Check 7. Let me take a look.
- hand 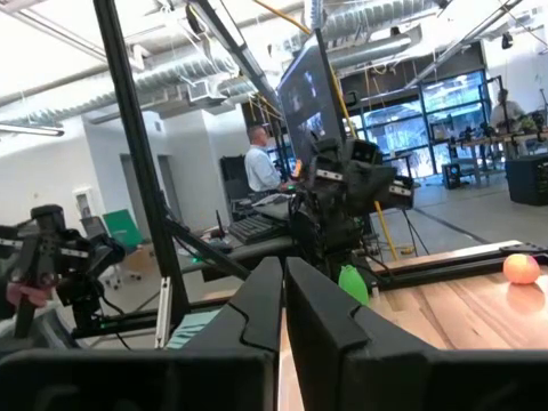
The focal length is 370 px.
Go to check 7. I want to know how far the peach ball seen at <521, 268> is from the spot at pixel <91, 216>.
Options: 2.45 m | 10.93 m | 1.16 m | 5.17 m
5.17 m
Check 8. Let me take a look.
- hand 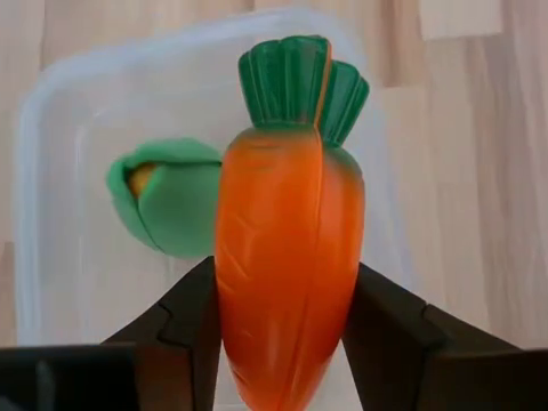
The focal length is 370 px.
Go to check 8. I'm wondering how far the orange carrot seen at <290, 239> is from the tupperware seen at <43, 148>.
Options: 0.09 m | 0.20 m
0.20 m
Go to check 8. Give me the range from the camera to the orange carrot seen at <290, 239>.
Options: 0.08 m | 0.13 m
0.08 m
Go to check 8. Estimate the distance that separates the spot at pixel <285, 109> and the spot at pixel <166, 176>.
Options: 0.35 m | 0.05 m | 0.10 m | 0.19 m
0.05 m
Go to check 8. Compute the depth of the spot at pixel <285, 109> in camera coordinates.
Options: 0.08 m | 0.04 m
0.08 m
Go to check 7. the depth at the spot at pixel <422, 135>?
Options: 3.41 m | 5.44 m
5.44 m
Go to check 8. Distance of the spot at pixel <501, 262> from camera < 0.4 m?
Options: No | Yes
Yes
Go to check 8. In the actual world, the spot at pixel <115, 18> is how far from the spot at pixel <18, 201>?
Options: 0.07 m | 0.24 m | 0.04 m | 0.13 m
0.13 m
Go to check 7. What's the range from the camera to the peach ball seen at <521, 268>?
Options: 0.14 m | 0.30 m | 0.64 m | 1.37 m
0.64 m
